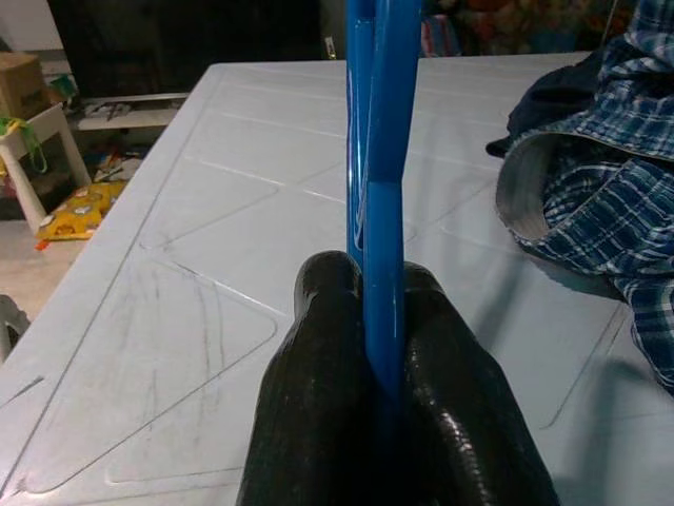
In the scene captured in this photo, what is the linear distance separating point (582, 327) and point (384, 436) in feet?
0.510

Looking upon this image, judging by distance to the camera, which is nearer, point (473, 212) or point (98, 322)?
point (98, 322)

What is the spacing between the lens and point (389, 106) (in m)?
0.067

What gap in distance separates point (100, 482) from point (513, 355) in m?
0.155

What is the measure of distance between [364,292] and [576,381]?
0.134 m

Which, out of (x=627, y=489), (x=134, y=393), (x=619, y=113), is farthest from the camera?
(x=619, y=113)

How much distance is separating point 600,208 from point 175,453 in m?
0.209

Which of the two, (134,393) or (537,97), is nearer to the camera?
(134,393)

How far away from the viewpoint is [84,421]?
15.6 cm

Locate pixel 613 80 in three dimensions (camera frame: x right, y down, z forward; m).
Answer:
(0.144, -0.091, 0.226)

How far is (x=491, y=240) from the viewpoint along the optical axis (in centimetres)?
24.1

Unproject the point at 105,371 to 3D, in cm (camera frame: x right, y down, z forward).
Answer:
(-9.7, 4.8, 17.4)

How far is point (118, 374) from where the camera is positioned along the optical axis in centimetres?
17.3

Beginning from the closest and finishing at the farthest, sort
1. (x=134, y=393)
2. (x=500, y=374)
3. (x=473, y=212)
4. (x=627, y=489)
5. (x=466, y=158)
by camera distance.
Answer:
(x=500, y=374) → (x=627, y=489) → (x=134, y=393) → (x=473, y=212) → (x=466, y=158)

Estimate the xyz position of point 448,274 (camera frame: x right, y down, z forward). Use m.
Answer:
(0.054, 0.011, 0.218)

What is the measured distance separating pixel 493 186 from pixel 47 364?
275mm

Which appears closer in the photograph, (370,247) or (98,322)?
(370,247)

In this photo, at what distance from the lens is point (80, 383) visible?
0.170m

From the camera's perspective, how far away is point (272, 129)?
42.3 cm

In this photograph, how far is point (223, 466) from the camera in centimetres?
14.1

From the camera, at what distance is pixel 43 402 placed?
164mm

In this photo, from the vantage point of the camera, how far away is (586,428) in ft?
0.478
